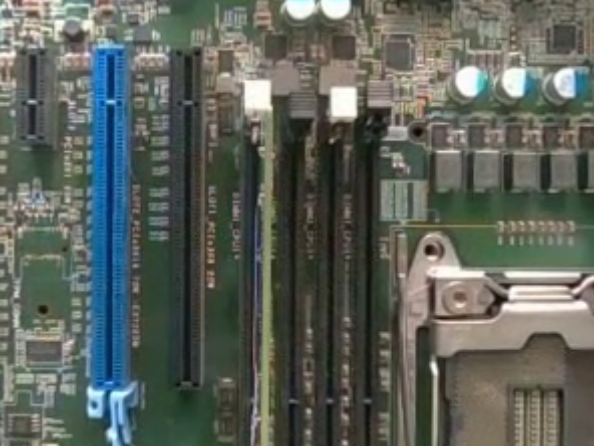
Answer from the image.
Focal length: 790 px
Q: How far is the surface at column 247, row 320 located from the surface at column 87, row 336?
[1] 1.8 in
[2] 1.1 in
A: [1] 1.8 in
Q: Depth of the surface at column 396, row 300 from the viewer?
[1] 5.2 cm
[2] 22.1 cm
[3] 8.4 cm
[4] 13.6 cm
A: [2] 22.1 cm
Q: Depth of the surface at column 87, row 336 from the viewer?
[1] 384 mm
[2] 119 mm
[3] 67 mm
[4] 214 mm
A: [4] 214 mm
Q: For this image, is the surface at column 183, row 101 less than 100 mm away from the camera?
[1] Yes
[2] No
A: [2] No
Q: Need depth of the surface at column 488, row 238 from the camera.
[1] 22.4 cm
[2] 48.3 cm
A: [1] 22.4 cm
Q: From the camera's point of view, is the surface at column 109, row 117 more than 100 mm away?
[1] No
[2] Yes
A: [2] Yes
